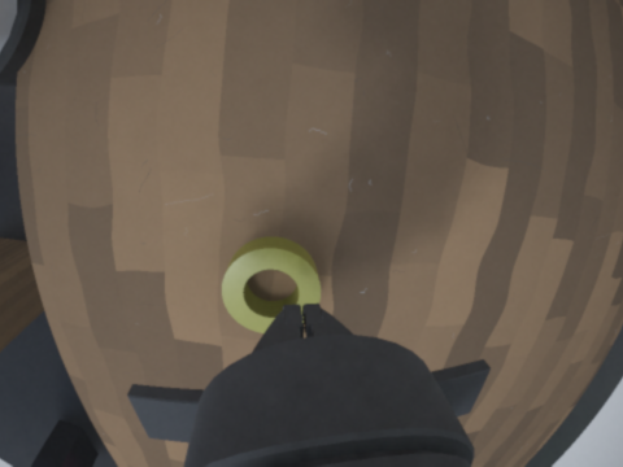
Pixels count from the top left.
- Tell me which of the surface at x=377, y=248 and the surface at x=597, y=267 sits nearer to the lens.
- the surface at x=377, y=248
- Where along the depth axis is the surface at x=105, y=225, counting from the camera? Use centimeters.
- ~16.6 cm
- What's the z-distance of the surface at x=46, y=164 from the camera? Use centimeters.
- ~14.7 cm
- how far away is the surface at x=496, y=395 from the camera in this shot
Use centimeters.
- ~25.7 cm
- am i right that the surface at x=114, y=400 is further from camera than the surface at x=567, y=366
- no
